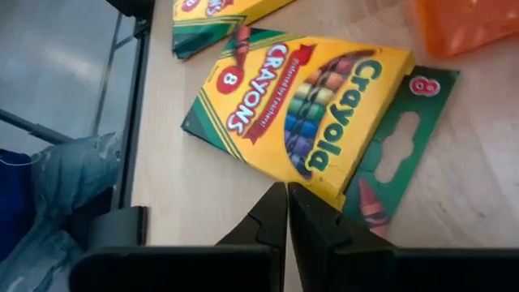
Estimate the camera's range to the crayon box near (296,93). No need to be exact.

The crayon box near (296,93) sits about 12 cm away.

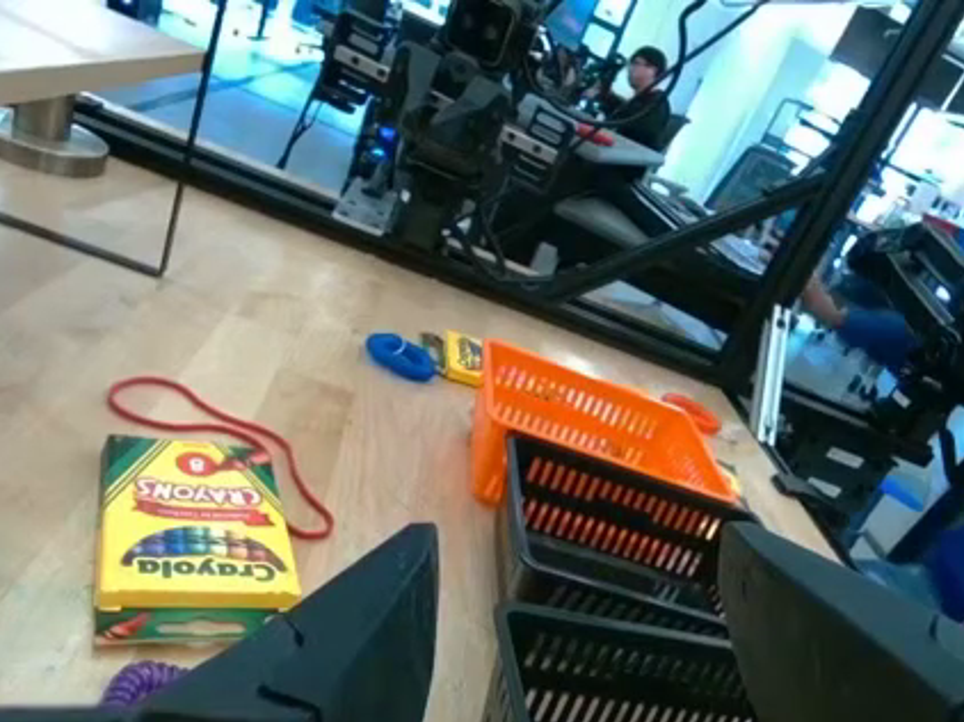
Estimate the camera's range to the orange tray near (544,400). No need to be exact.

The orange tray near (544,400) sits about 50 cm away.

